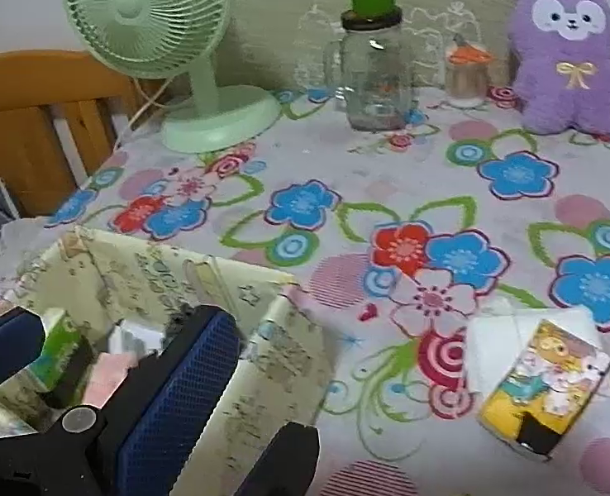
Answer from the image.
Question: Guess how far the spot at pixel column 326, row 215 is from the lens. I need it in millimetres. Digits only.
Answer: 483

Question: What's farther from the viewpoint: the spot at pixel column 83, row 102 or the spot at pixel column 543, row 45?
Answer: spot at pixel column 83, row 102

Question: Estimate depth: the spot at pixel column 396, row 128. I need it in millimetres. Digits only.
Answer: 594

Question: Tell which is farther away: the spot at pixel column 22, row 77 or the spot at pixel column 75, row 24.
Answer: spot at pixel column 22, row 77

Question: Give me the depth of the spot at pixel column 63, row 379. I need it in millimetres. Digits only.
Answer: 313

